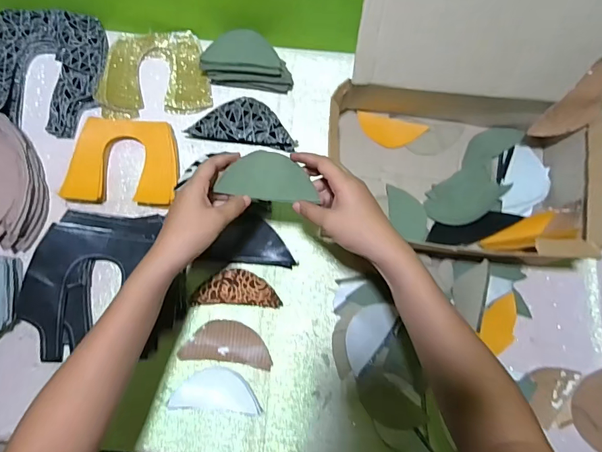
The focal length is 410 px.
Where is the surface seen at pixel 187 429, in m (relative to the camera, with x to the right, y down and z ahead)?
(-0.144, 0.256, 0.515)

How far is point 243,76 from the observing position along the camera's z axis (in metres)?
0.611

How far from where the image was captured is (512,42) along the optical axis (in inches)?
20.46

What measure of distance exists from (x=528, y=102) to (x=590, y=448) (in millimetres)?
439

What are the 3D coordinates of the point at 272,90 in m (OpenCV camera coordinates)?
(-0.046, -0.211, 0.641)

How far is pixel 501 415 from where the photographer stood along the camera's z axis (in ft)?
1.154

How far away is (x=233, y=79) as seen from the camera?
0.612 m

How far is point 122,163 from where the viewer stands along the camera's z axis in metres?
0.591

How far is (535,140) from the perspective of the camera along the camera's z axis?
646 millimetres

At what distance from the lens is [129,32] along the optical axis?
0.650m

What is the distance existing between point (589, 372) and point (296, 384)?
14.76 inches

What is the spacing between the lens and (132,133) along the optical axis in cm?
57.5

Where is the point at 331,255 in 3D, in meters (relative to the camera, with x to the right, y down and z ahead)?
(0.041, 0.041, 0.583)

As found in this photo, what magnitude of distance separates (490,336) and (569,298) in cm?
12.6

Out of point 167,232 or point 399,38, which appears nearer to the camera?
point 167,232

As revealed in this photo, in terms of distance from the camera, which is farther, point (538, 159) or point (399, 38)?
point (538, 159)

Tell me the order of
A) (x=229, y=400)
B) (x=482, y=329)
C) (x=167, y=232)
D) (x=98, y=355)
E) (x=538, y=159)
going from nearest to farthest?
(x=98, y=355) → (x=167, y=232) → (x=229, y=400) → (x=482, y=329) → (x=538, y=159)

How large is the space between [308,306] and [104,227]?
296 mm

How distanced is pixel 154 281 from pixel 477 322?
414 mm

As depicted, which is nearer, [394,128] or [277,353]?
[277,353]

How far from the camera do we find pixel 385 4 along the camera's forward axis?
1.590 feet

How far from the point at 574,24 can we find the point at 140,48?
22.77 inches

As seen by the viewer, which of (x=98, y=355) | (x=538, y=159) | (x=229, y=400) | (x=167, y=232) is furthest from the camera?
(x=538, y=159)
